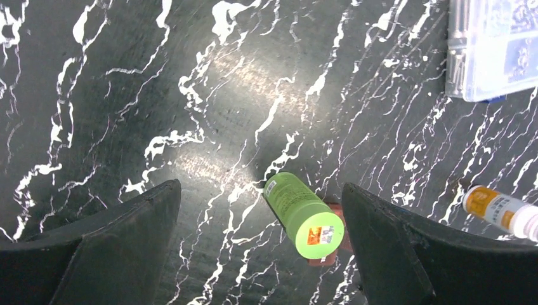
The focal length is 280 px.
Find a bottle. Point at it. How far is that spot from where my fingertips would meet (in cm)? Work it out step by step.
Where the fingertips would meet: pixel (259, 187), depth ~ 14.9 cm
Bottle: pixel (499, 209), depth ~ 39.7 cm
Ahead = object depth - fingertip depth = 39.7 - 14.9 = 24.8 cm
Right of the fingertips ~ 34.8 cm
Down from the fingertips ~ 6.2 cm
Distance = sqrt(ahead**2 + right**2 + down**2) = sqrt(24.8**2 + 34.8**2 + 6.2**2) = 43.2 cm
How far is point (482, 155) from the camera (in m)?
0.433
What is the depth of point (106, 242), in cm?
8.2
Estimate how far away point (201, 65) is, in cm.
28.0
